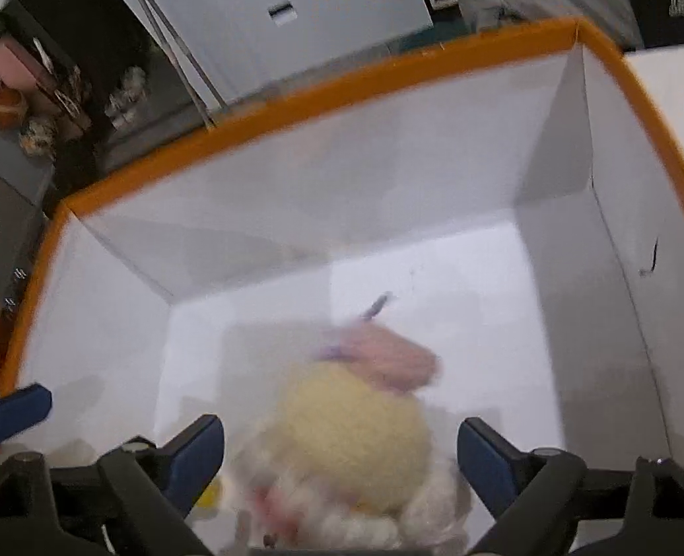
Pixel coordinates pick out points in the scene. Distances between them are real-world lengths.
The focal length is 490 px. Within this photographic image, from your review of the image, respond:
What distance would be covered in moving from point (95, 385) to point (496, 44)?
27.0cm

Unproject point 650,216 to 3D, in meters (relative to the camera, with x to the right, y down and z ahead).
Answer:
(0.109, -0.024, 0.150)

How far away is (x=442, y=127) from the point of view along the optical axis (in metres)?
0.217

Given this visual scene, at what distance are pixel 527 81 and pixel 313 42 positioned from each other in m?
1.632

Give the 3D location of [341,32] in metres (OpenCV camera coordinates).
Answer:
(-0.004, -0.872, 1.597)

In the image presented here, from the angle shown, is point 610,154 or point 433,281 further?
point 433,281

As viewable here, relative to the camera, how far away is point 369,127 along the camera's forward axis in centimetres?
21.8

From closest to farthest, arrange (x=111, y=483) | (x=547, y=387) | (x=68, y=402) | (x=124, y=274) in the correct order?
(x=111, y=483) → (x=547, y=387) → (x=68, y=402) → (x=124, y=274)

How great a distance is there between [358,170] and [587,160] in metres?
0.119

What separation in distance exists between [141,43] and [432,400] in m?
3.287

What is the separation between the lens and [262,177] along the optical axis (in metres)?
0.243

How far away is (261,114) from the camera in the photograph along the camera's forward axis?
21.1 cm

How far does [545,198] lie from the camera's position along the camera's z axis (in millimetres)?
254

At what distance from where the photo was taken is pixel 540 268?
0.785 ft

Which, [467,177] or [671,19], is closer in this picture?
[467,177]

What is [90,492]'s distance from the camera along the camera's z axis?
0.078 meters

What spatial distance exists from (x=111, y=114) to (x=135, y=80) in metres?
0.269

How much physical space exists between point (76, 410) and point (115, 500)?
0.199 metres

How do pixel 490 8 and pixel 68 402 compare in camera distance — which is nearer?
pixel 68 402

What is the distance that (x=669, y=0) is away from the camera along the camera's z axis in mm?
429

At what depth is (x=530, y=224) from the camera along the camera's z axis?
253mm

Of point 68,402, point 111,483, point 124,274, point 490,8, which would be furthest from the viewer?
point 490,8

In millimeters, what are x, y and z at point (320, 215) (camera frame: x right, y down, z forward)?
(-12, -34, 269)
